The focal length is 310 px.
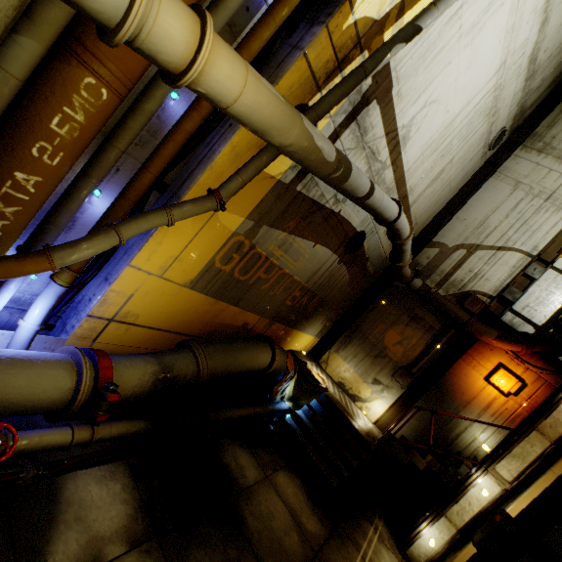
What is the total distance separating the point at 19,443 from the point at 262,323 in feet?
19.5

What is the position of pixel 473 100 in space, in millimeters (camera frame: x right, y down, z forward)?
(5130, -4842, 8456)

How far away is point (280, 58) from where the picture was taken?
4553mm

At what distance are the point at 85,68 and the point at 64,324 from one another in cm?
382

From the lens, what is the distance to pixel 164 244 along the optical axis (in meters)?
4.94

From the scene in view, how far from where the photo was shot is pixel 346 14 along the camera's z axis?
14.6 feet

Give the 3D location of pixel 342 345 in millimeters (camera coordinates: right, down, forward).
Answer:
(2438, 2551, 12600)

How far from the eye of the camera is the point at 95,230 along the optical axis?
4179 millimetres

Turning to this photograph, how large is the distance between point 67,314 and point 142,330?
4.14 feet

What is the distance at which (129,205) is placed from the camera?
419 centimetres

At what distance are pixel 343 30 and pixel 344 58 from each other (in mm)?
374

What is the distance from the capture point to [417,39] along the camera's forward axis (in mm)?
5699

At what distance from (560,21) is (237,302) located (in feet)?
38.6

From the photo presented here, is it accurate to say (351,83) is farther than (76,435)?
Yes

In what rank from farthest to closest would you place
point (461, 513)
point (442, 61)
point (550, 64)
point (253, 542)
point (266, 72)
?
1. point (550, 64)
2. point (461, 513)
3. point (442, 61)
4. point (253, 542)
5. point (266, 72)

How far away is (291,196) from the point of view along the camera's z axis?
20.3 feet

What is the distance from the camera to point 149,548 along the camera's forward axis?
3.74 metres

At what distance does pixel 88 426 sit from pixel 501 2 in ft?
35.5

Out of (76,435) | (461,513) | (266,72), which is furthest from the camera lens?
(461,513)

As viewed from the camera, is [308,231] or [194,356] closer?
[194,356]

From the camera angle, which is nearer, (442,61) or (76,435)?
(76,435)

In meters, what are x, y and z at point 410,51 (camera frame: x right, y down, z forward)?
(2.38, -4.23, 5.77)

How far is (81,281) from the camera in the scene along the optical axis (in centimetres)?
484
